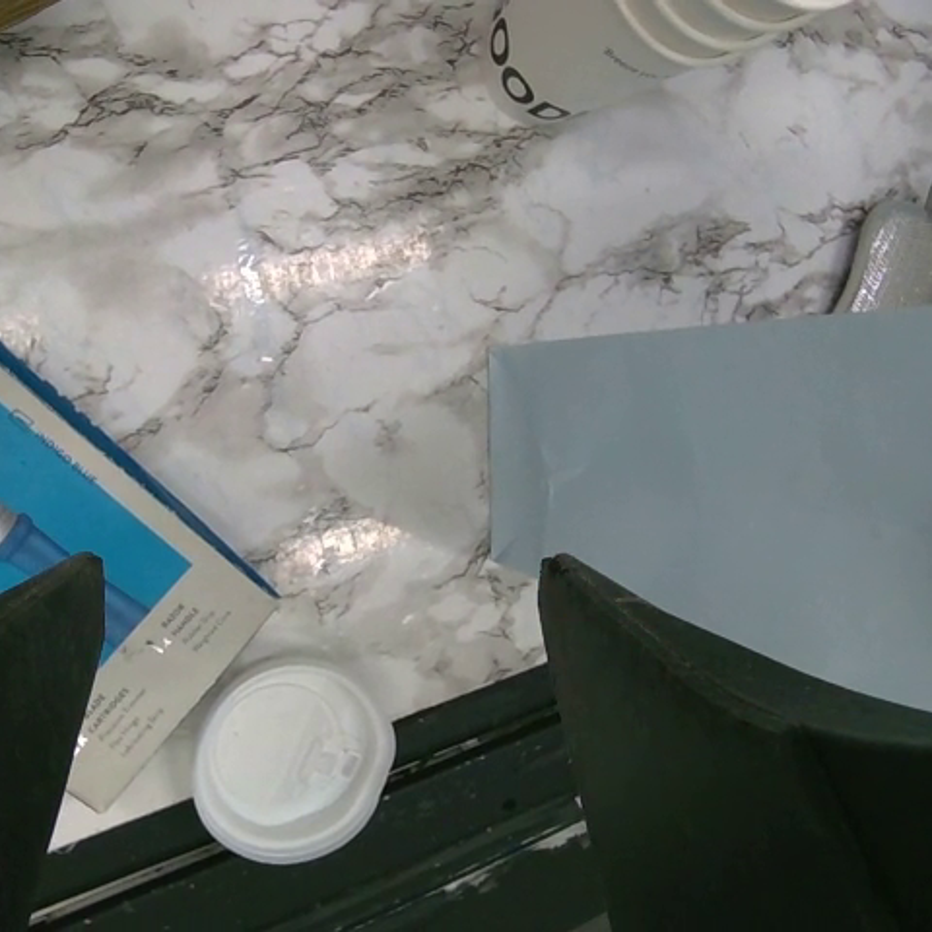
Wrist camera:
A gripper closing on the white lid at (296, 746) needs an opening of about 8.9 cm.
